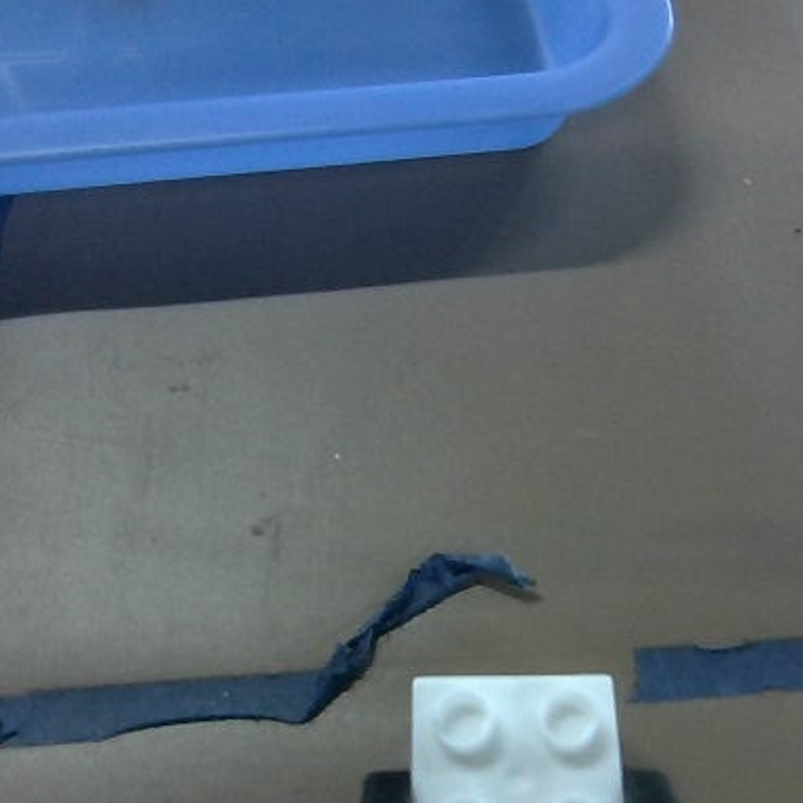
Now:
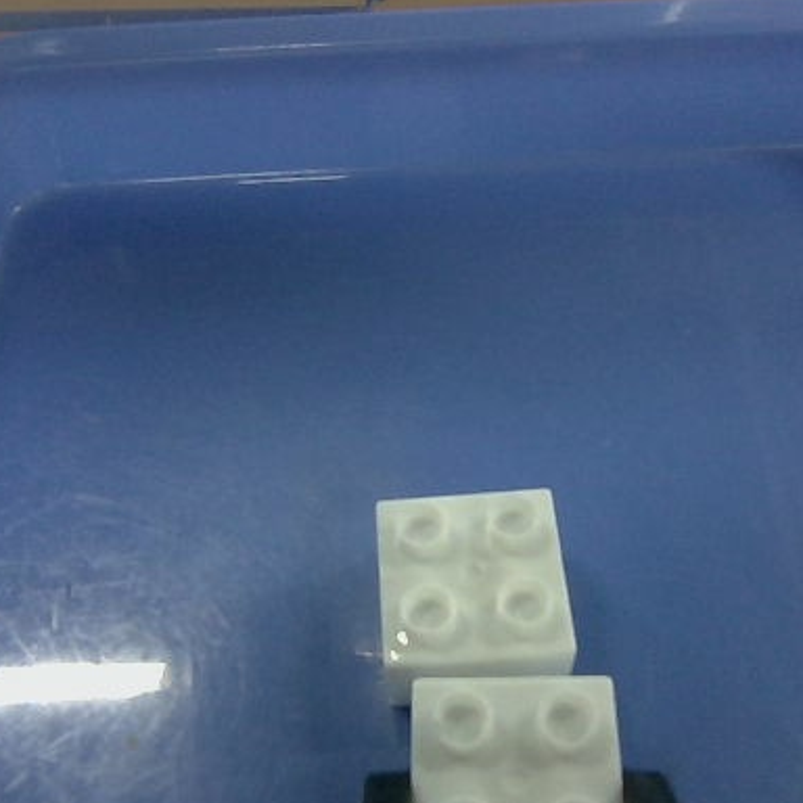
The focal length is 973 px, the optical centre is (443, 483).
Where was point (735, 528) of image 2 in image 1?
out of view
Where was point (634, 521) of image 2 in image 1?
out of view
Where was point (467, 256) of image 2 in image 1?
out of view
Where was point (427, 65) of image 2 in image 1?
out of view
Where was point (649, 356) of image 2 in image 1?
out of view
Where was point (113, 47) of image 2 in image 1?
out of view
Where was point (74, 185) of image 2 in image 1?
out of view
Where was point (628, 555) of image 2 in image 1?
out of view
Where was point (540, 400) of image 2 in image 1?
out of view
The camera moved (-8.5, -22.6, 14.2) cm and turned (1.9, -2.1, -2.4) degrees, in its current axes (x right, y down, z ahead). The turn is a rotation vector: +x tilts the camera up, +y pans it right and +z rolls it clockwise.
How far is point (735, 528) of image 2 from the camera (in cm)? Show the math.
In image 1: out of view, so can't triangulate
Estimated depth ≈ 19.5 cm
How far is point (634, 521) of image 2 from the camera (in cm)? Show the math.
In image 1: out of view, so can't triangulate
Estimated depth ≈ 19.6 cm
